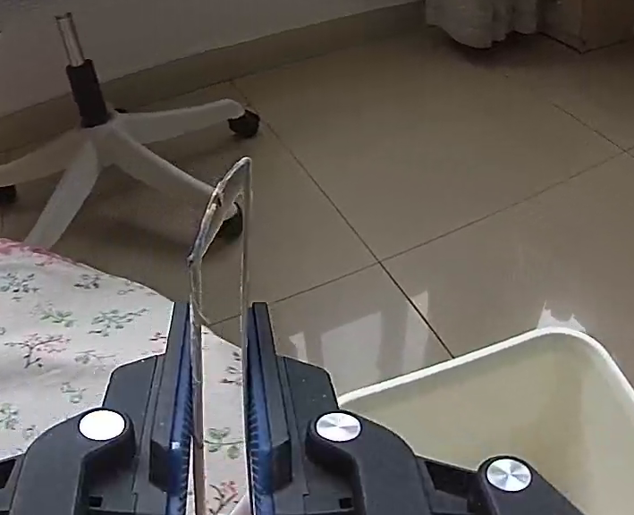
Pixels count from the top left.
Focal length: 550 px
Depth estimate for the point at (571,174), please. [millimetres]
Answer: 941 millimetres
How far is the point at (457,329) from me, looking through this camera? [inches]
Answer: 28.6 inches
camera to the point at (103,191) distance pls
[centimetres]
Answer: 100.2 centimetres
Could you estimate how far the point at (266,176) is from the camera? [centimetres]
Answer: 101.4 centimetres
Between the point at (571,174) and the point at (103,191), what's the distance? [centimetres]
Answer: 89.0 centimetres
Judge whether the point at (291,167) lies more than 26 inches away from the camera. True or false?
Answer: true
